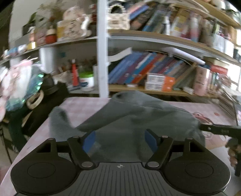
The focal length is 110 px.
Input: Is the grey fleece garment at x=135, y=117 more in the foreground than the white shelf post at x=102, y=60? Answer in JSON.
Output: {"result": true}
Input: Is the spot at x=177, y=72 more in the foreground than the spot at x=205, y=138? Answer in JSON.
Output: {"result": false}
Input: Is the spot at x=194, y=81 more in the foreground than the spot at x=79, y=64? Answer in JSON.
Output: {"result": true}
Input: Is the spot at x=105, y=116 more in the foreground than the spot at x=74, y=100? Answer in JSON.
Output: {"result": true}
Input: Judging from the image, how far is the white shelf post at x=102, y=60 from the spot at x=205, y=138 (cm)? Answer in JSON.
Output: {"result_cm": 52.0}
Input: Estimate how far from the lens the spot at x=81, y=19 is. In cm, please. Answer in JSON.
Output: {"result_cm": 37.2}
